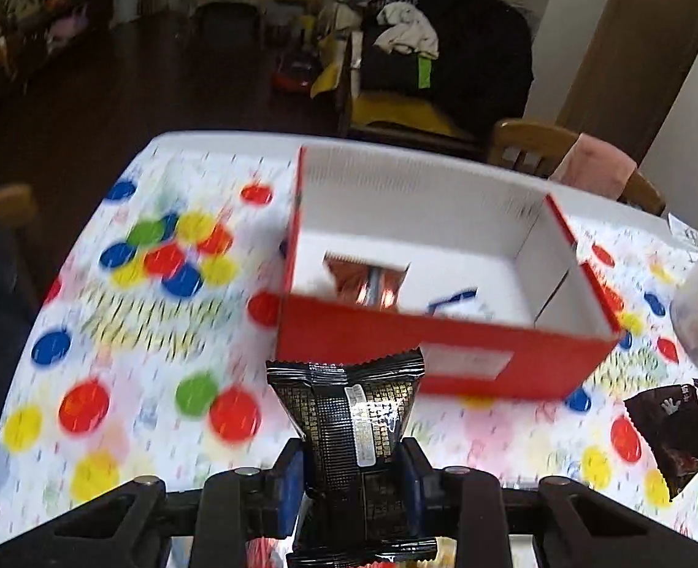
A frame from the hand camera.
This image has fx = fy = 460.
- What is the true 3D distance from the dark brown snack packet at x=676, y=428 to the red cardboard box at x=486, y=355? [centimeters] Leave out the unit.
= 17.9
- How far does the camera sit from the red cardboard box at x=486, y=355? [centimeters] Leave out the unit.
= 34.2
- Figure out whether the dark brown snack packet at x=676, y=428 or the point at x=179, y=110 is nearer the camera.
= dark brown snack packet at x=676, y=428
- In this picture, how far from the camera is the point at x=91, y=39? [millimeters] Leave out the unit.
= 3150
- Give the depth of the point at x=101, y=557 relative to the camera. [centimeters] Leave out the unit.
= 5.6
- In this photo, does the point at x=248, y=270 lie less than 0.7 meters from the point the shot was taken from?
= Yes
